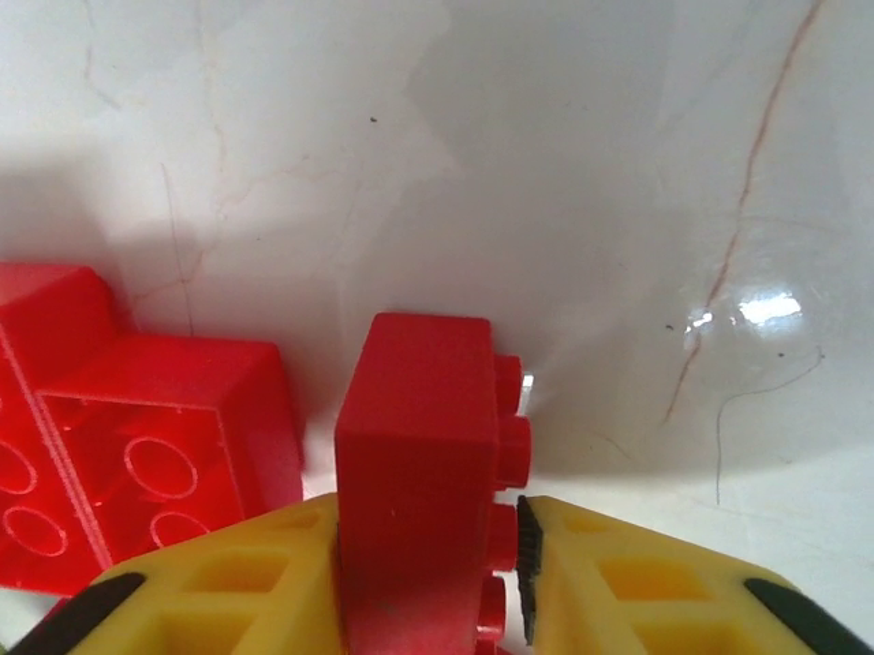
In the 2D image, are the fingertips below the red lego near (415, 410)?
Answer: yes
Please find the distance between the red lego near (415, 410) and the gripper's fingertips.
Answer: about 0.034 m
